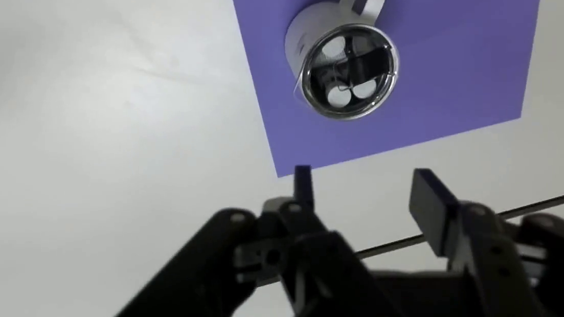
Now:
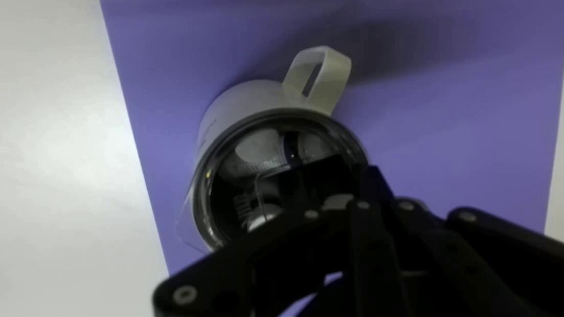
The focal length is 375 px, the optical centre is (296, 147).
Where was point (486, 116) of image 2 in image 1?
[482, 16]
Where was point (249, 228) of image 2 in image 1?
[329, 95]
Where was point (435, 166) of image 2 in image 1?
[443, 55]
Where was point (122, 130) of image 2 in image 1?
[236, 40]
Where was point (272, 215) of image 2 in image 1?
[342, 86]
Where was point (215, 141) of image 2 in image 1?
[312, 44]
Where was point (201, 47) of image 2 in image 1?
out of view
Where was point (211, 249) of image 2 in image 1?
[309, 105]
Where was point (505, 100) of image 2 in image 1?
[498, 3]
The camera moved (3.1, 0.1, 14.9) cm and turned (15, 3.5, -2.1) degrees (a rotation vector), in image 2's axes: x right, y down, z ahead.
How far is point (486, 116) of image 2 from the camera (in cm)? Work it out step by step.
Match in image 1: (482, 16)
Lens distortion: small
With the camera's turn undone = (482, 16) rotated by (-15, -3.5, 2.1) degrees = (448, 127)
Disparity in x = 448 - 486 = -38 px
Pixels from centre = 448 - 296 = 152 px
Depth = (focal length * move right - pixels from centre * move ahead) / disparity = (375 * 3.1 - 152 * 14.9) / (-38) = (1162.5 - 2264.8) / (-38) = -1102.3 / (-38) = 29.0 cm
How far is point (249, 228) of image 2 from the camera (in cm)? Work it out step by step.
Match in image 1: (329, 95)
Lens distortion: small
With the camera's turn undone = (329, 95) rotated by (-15, -3.5, 2.1) degrees = (306, 195)
Disparity in x = 306 - 249 = 57 px
Pixels from centre = 306 - 296 = 10 px
Depth = (focal length * move right - pixels from centre * move ahead) / disparity = (375 * 3.1 - 10 * 14.9) / 57 = (1162.5 - 149) / 57 = 1013.5 / 57 = 17.8 cm
